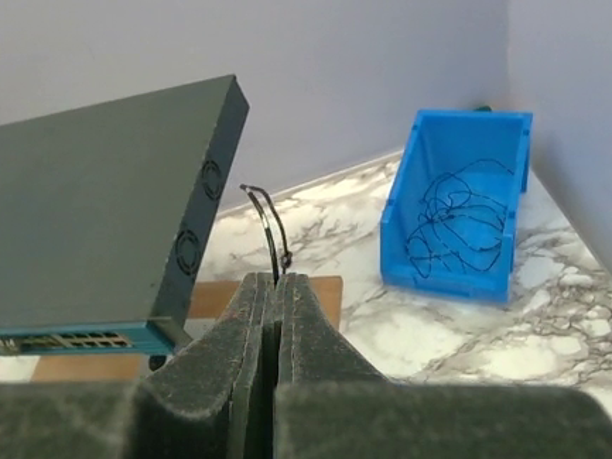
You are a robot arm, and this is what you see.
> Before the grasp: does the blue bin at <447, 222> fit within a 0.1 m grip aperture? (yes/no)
No
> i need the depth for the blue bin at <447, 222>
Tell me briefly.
0.770 m, roughly.
